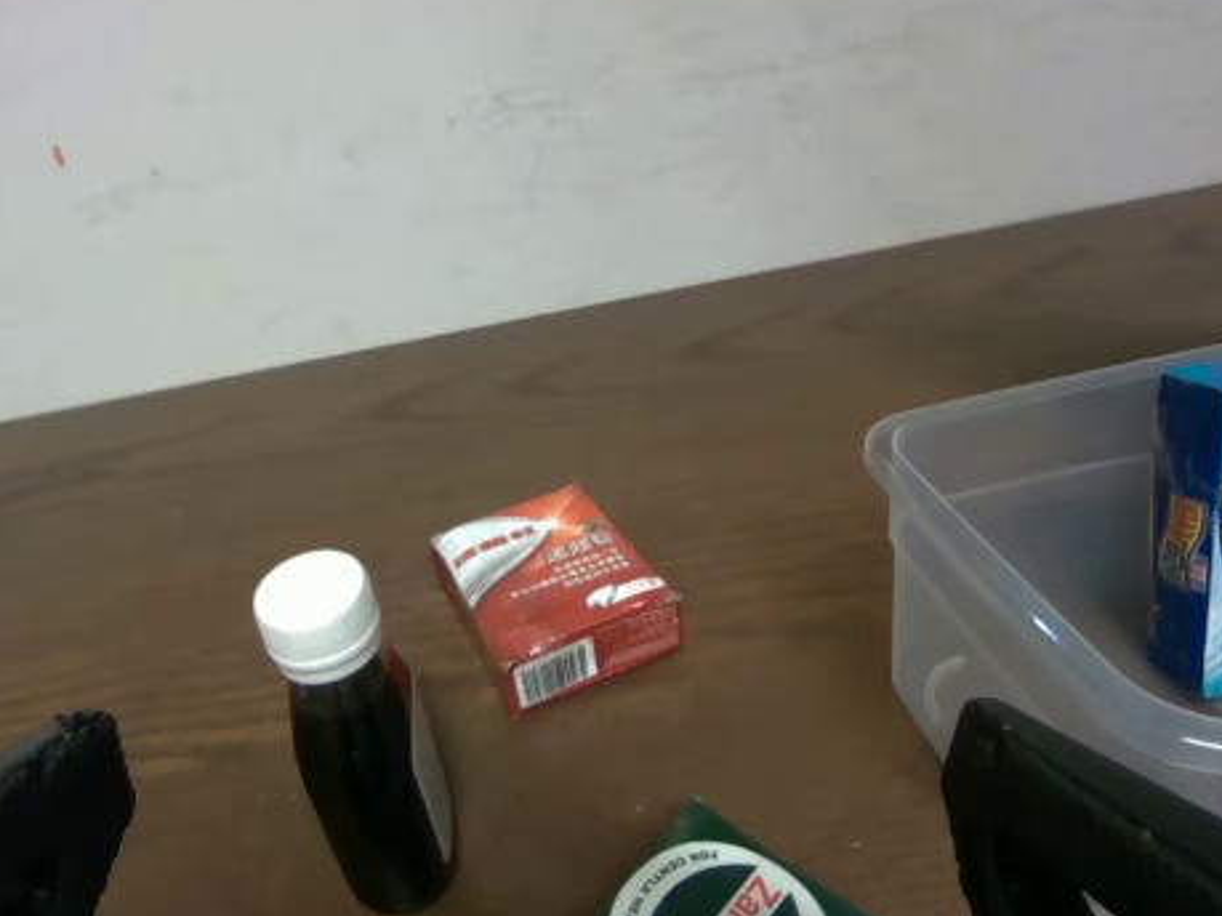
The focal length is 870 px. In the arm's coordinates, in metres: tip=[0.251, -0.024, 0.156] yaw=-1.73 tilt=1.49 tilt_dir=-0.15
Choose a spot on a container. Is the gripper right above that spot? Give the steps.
Container: pixel (991, 589)
Where the gripper would land: below the image
Error right in the image: about 0.108 m
Error up in the image: about 0.097 m
Image right, in the arm's axes = (cos(yaw), sin(yaw)) = (cos(-1.73), sin(-1.73)) = (-0.159, -0.987)
Image up, in the arm's axes = (-sin(yaw), cos(yaw)) = (0.987, -0.159)
Move = error right * image right + error up * image up = 0.108 * (-0.159, -0.987) + 0.097 * (0.987, -0.159) = (0.079, -0.122) m
Target = tip + move = (0.251, -0.024) + (0.079, -0.122) = (0.330, -0.146) m
Distance to move = sqrt(0.079^2 + (-0.122)^2) = 0.145 m
Lined up (within 0.02 m)? 0.145 >= 0.02, so no
